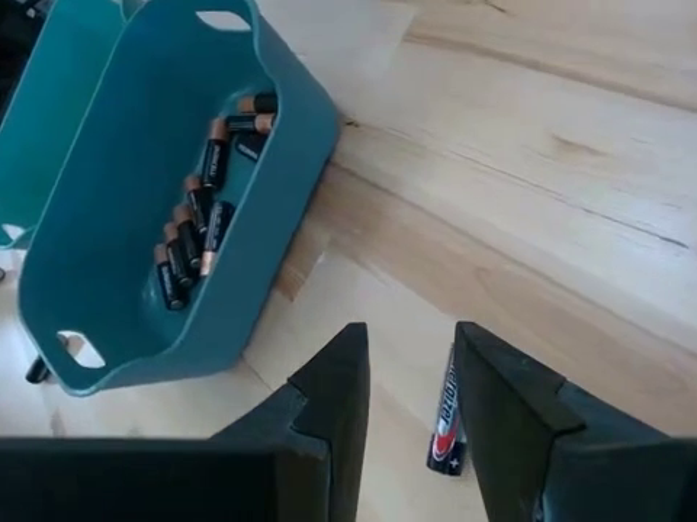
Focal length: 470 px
(1) Of the two, the surface at (x=450, y=345) and the surface at (x=206, y=84), which is closest to the camera?
Solution: The surface at (x=450, y=345)
(2) How far is the dark battery located at (x=446, y=419) from where the picture was taken?
Solution: 7.0 inches
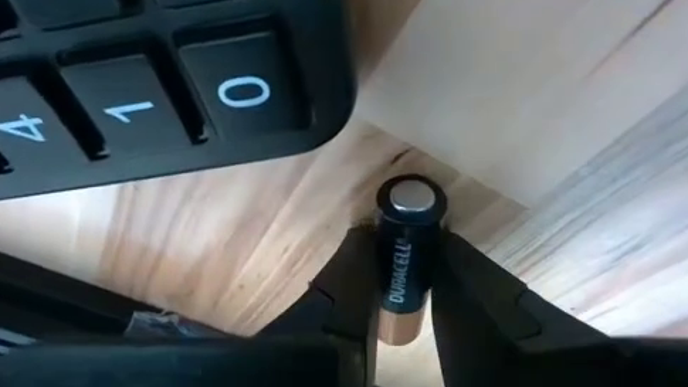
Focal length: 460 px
(3) Of the two, the dark battery located at (x=406, y=248) and the black calculator located at (x=119, y=30), which is closest to the camera?
Solution: The black calculator
(4) How far is the surface at (x=622, y=268) from where the picture was taken?
Solution: 3.6 inches
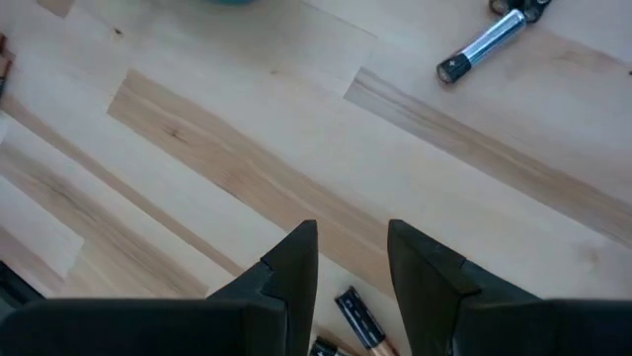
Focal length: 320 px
(5) Of the two, the surface at (x=134, y=195) and the silvery battery located at (x=479, y=44), which is closest to the camera?
Solution: The silvery battery located at (x=479, y=44)
(6) How far is the surface at (x=282, y=77) from where the picture was taken?
Solution: 8.3 inches
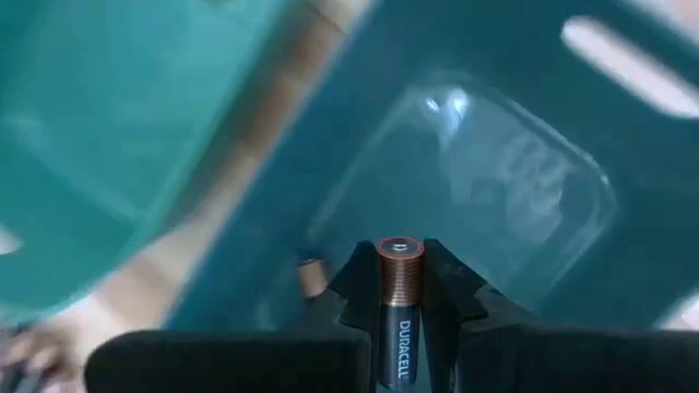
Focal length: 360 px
(7) Of the two, the surface at (x=572, y=193) and the dark copper-ended battery located at (x=399, y=328), which is closest to the camera?
Solution: The dark copper-ended battery located at (x=399, y=328)
(8) How far is the surface at (x=225, y=308) from where the picture was taken?
Solution: 6.0 inches
